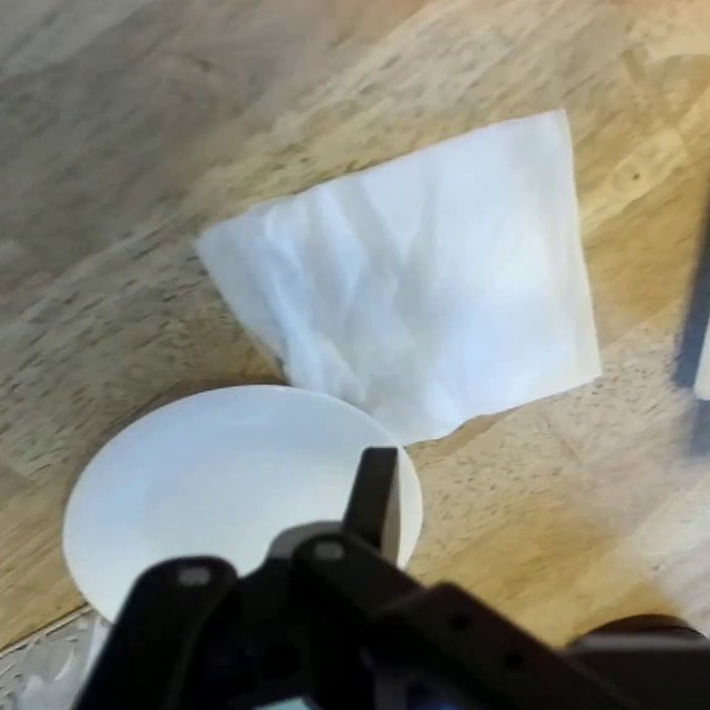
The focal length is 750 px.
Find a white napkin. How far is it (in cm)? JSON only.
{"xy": [400, 278], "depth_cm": 33.7}
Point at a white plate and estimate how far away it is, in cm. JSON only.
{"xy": [227, 468], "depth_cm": 36.2}
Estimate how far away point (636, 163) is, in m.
0.353
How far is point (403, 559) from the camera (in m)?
0.421
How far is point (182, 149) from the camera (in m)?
0.296
